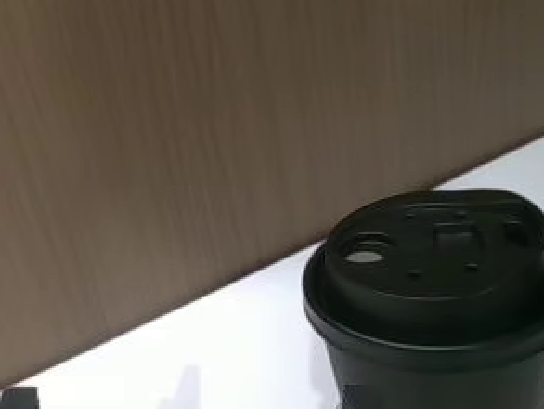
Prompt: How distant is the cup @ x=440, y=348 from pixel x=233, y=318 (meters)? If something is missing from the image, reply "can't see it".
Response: about 0.194 metres

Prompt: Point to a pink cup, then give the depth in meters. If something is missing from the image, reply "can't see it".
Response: can't see it

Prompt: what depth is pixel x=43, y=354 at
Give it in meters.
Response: about 0.387 metres

